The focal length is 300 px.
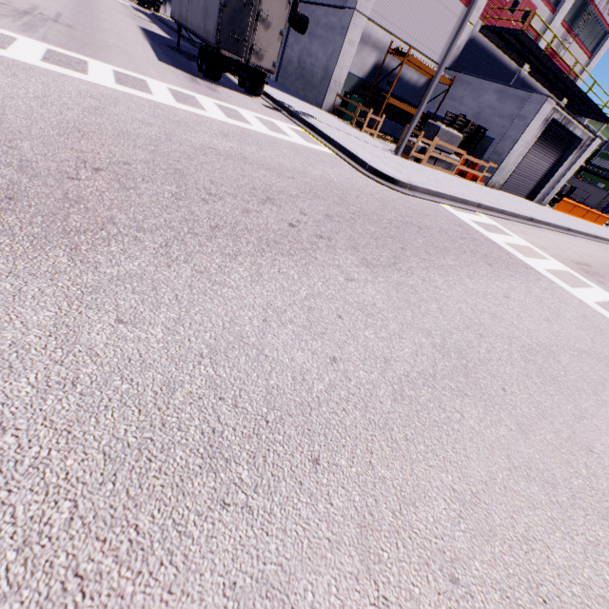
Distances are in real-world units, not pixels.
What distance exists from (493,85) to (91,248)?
2415 cm

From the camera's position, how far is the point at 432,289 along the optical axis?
15.6ft

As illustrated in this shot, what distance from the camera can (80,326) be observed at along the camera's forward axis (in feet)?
7.01

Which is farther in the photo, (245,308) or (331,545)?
(245,308)

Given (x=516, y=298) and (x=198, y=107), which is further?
(x=198, y=107)

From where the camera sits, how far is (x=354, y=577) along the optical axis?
5.23 feet

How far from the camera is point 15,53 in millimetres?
6488

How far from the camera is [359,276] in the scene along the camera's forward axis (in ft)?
13.9

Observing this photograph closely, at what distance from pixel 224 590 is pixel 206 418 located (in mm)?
851

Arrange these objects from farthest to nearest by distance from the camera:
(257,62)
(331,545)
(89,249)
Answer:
(257,62)
(89,249)
(331,545)

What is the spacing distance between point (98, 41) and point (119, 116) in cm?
922

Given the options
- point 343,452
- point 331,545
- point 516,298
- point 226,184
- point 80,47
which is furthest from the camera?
point 80,47

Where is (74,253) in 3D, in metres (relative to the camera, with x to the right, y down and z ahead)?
(-2.00, -0.44, 2.65)

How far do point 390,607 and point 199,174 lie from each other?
5.47 metres

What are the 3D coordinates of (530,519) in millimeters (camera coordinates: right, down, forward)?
(1658, 1575, 2234)

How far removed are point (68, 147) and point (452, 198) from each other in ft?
37.5

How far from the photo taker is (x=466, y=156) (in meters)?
16.3

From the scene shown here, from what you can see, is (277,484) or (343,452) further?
(343,452)

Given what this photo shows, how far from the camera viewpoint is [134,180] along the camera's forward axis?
4.06m

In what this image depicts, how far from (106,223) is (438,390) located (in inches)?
148

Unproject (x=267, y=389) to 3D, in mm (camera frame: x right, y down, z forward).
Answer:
(-275, 640, 2287)

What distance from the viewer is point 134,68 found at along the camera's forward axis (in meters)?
9.84

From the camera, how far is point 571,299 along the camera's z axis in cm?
717
